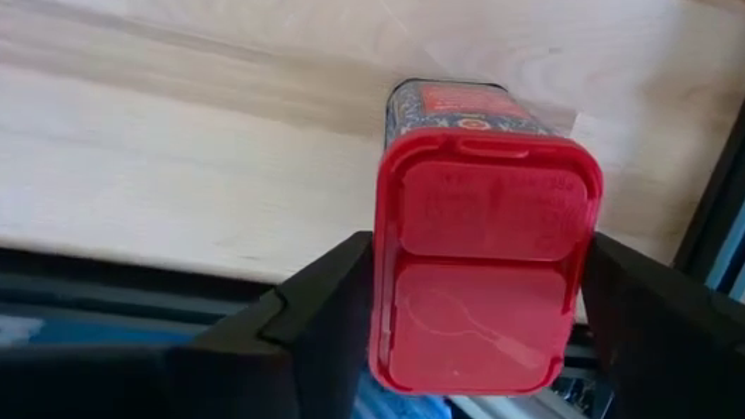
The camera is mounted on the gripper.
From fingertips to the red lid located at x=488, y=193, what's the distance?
2.2cm

